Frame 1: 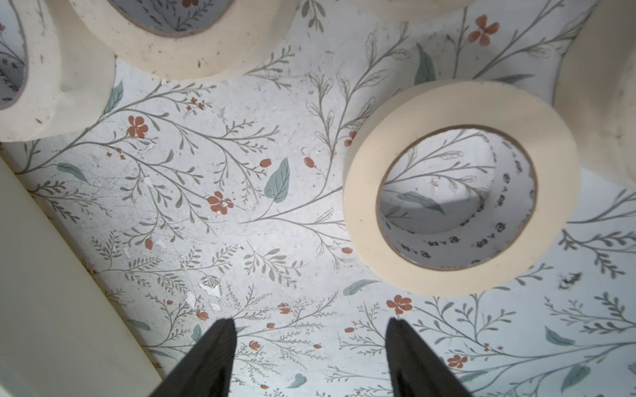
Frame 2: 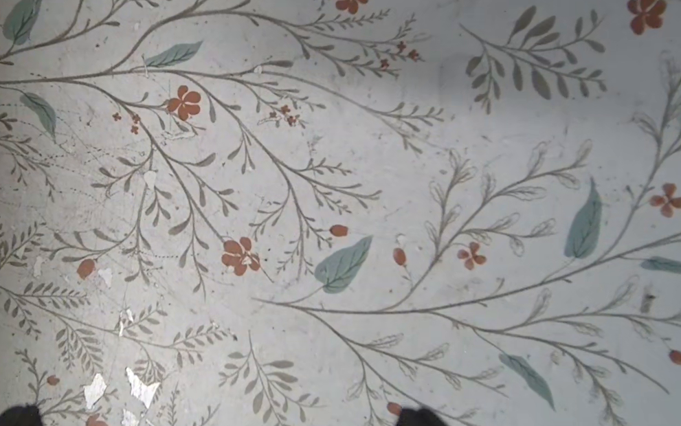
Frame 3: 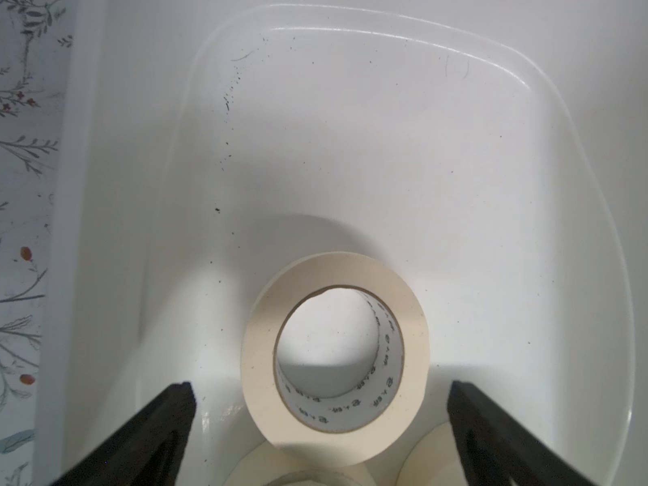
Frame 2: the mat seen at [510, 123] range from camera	23.8 centimeters
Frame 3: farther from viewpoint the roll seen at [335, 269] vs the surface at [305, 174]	The surface at [305, 174]
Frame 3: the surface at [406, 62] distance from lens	21.7 centimeters
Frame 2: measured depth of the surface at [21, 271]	21.0 centimeters
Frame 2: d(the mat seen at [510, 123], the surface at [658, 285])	9.8 centimeters
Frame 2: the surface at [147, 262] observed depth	22.0 centimeters
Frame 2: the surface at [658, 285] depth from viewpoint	26.0 centimeters
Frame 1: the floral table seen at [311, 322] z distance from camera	23.1 centimeters
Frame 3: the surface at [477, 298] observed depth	22.1 centimeters
